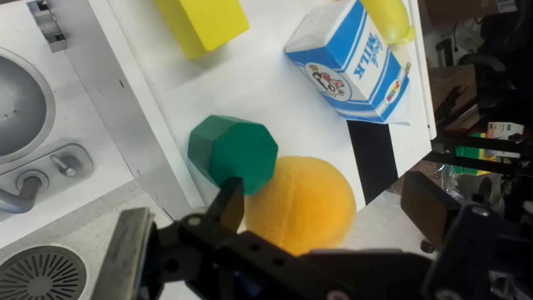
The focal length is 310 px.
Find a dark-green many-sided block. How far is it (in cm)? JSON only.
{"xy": [232, 144], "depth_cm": 15.1}
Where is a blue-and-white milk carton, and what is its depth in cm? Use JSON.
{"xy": [337, 49], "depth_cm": 17.8}
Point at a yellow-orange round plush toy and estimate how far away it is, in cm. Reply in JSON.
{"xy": [300, 209], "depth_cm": 16.9}
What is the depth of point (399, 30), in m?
0.236
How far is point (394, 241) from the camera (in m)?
1.822
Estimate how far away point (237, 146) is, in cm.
15.2
